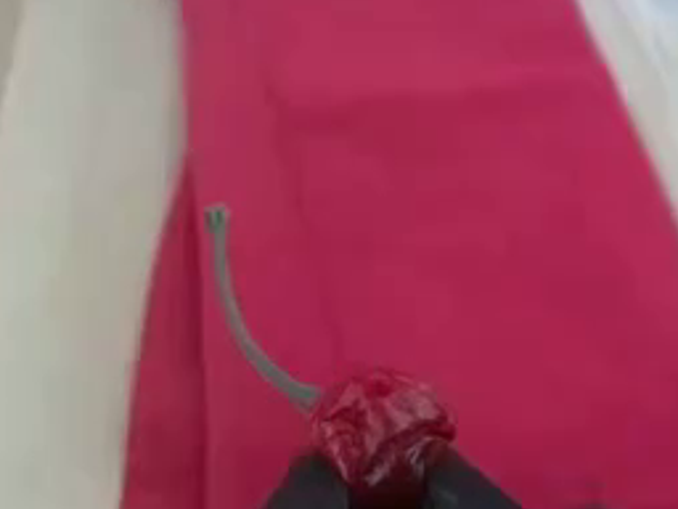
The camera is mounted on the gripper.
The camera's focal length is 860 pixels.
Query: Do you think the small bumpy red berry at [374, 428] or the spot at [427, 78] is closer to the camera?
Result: Closer: the small bumpy red berry at [374, 428]
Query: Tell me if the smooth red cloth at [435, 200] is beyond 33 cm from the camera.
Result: nope
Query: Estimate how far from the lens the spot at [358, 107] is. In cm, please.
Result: 22.1 cm.
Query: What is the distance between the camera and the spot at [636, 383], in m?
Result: Its depth is about 0.181 m.
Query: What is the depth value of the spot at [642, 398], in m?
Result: I'd estimate 0.178 m.
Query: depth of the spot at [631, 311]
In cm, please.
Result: 19.3 cm from the camera.
